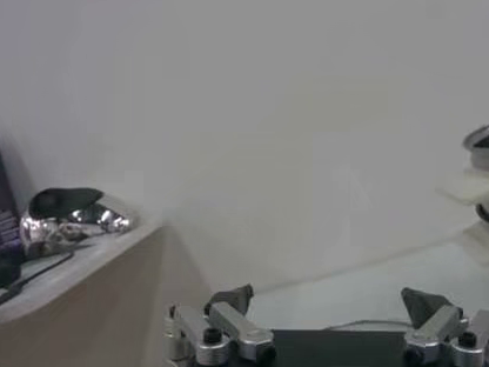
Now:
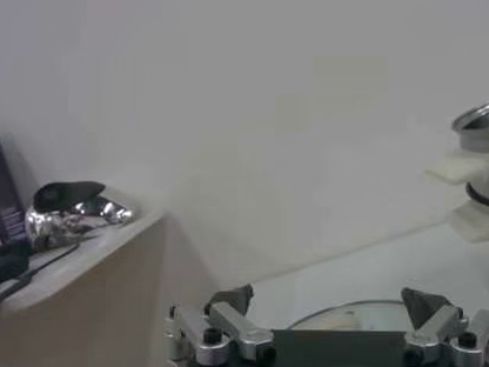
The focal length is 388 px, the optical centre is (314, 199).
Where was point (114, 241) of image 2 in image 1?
[111, 250]
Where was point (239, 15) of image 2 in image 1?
[246, 25]
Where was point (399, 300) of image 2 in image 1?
[403, 318]
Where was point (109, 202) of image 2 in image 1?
[107, 210]
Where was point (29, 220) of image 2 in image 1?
[24, 226]
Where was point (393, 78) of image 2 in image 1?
[400, 92]
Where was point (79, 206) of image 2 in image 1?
[76, 213]
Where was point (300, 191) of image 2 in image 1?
[302, 204]
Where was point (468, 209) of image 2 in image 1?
[480, 231]
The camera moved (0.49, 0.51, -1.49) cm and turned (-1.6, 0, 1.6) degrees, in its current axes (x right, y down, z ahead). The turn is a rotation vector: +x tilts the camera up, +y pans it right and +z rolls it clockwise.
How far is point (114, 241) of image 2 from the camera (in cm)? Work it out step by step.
In image 1: (111, 250)
Lens distortion: small
Without the rotation = (111, 250) rotated by (1.6, 0, -1.6) degrees = (113, 245)
Parallax in y = 245 − 241 = 4 px, too small to triangulate
Depth by eye ≈ 59.0 cm
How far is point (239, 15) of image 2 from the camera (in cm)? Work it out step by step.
In image 1: (246, 25)
Lens distortion: small
Without the rotation = (246, 25) rotated by (1.6, 0, -1.6) degrees = (240, 14)
Parallax in x = 240 − 239 = 1 px, too small to triangulate
Depth by eye ≈ 65.9 cm
